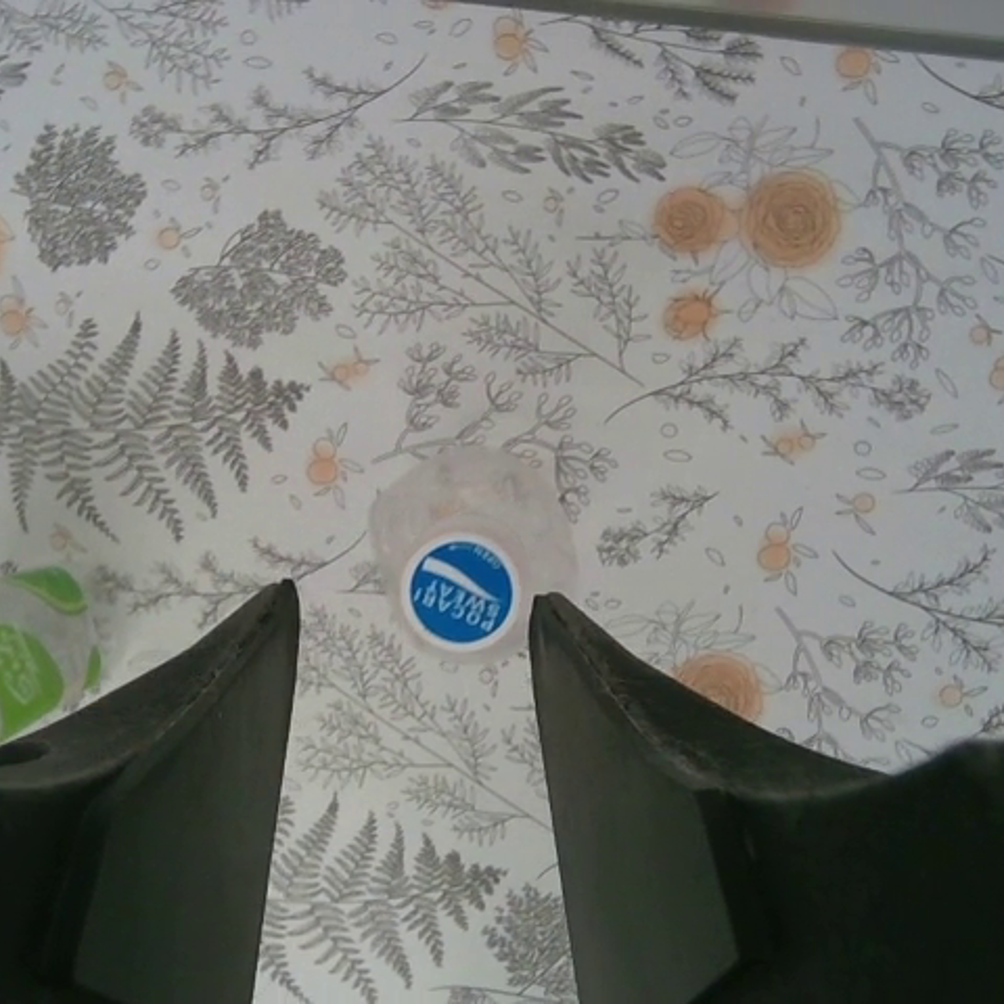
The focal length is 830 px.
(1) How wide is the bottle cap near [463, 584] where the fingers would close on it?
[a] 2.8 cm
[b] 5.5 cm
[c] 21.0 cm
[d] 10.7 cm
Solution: [a]
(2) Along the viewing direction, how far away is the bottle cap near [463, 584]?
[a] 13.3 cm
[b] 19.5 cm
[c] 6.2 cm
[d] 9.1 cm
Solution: [b]
